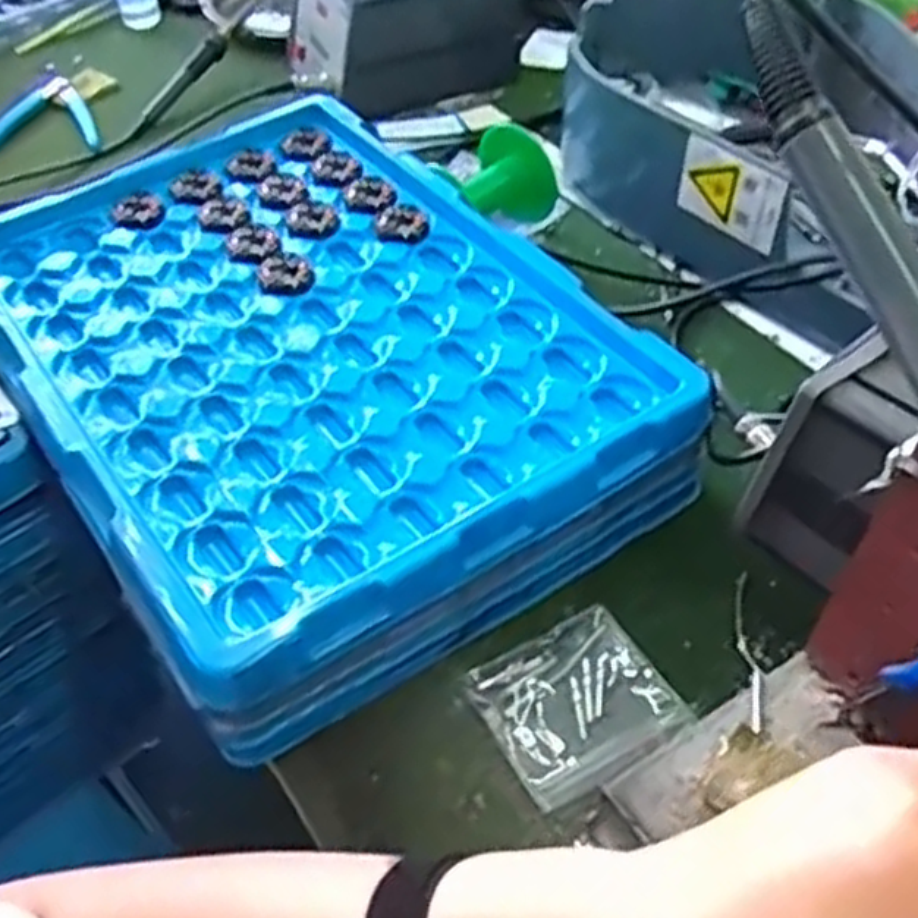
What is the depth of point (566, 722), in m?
0.432
